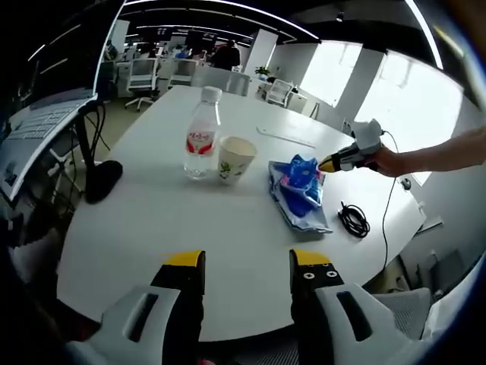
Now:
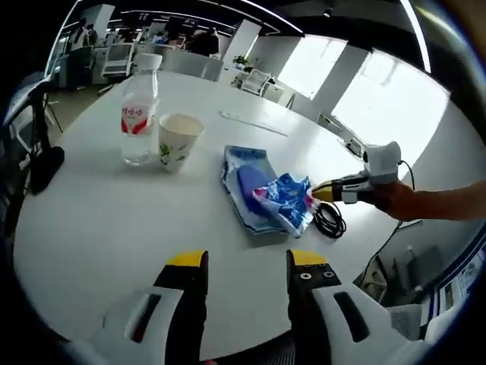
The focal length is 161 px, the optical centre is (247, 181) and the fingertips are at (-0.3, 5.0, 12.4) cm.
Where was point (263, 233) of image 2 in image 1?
[306, 231]
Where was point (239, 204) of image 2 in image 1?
[286, 209]
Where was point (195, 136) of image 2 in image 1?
[253, 156]
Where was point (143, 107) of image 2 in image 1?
[210, 133]
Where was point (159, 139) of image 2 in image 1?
[219, 158]
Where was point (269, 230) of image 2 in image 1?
[310, 228]
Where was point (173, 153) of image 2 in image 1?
[233, 170]
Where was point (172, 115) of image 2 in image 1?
[229, 138]
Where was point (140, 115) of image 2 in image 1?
[207, 139]
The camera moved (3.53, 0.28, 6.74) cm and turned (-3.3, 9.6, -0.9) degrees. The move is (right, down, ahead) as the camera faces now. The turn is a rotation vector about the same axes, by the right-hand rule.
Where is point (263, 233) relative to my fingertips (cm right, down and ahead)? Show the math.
Same point in image 1: (306, 231)
Lens distortion: too large to triangulate
Depth by eye ≈ 24.2 cm
Right of the camera ≈ 2.5 cm
Down from the camera ≈ 8.2 cm
From the fingertips = (right, down, depth) - fingertips = (2.5, 8.2, 24.2) - (-0.3, 5.0, 12.4) = (2.8, 3.2, 11.8) cm
If I closed now, would that point be between the fingertips? no
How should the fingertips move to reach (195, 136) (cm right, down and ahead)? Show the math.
Same point in image 1: (253, 156)
Lens distortion: too large to triangulate
Depth by eye ≈ 21.3 cm
Right of the camera ≈ -7.4 cm
Down from the camera ≈ -6.4 cm
From the fingertips = (right, down, depth) - fingertips = (-7.4, -6.4, 21.3) - (-0.3, 5.0, 12.4) = (-7.1, -11.4, 8.9) cm
If I closed now, would that point be between the fingertips? no
